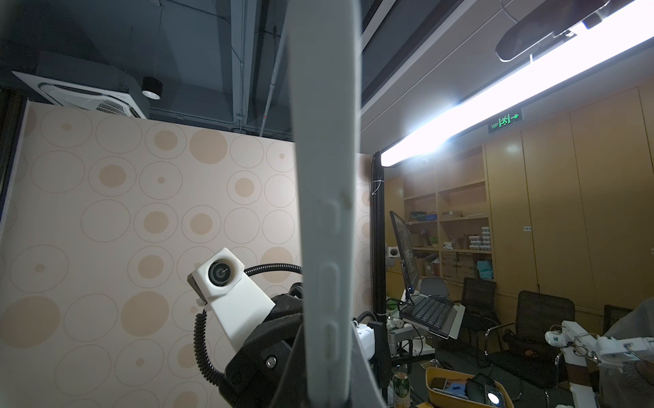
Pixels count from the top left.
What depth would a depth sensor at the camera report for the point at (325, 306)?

approximately 5.3 cm

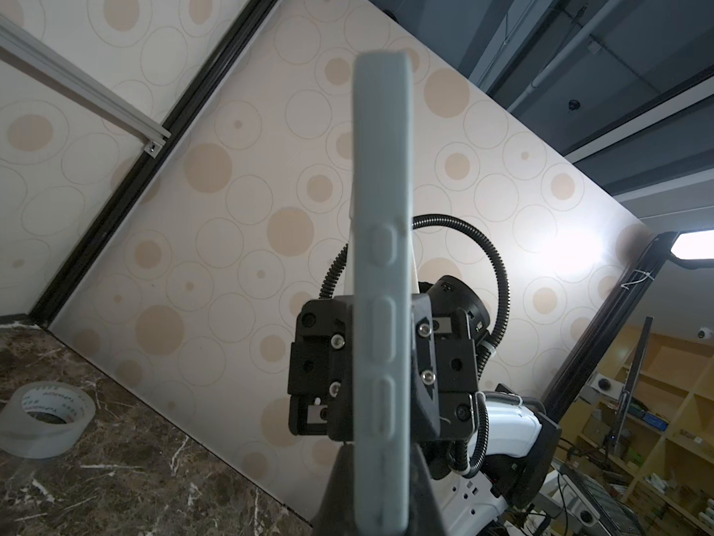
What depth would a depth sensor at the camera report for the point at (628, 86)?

approximately 256.3 cm

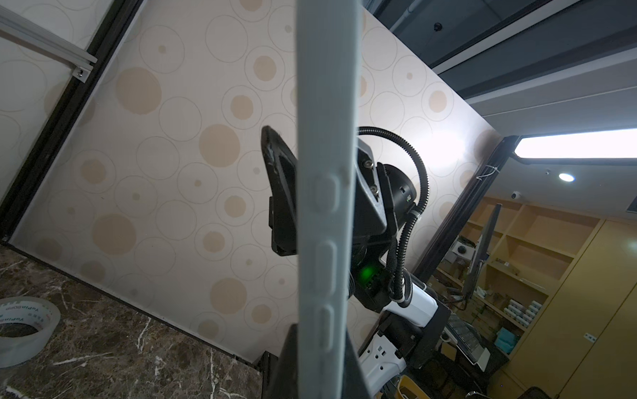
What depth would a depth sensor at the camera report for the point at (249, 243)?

approximately 68.8 cm

